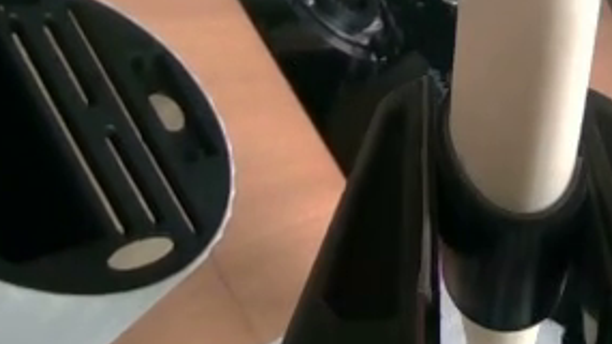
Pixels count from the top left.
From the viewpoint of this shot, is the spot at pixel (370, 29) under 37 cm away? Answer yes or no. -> No
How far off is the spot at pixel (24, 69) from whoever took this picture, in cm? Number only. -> 28.2
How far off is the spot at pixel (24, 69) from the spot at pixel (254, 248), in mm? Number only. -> 323
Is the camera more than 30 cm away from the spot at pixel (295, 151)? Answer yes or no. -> Yes
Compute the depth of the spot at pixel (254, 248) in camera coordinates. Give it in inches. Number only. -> 23.0
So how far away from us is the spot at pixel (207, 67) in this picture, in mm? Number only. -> 624
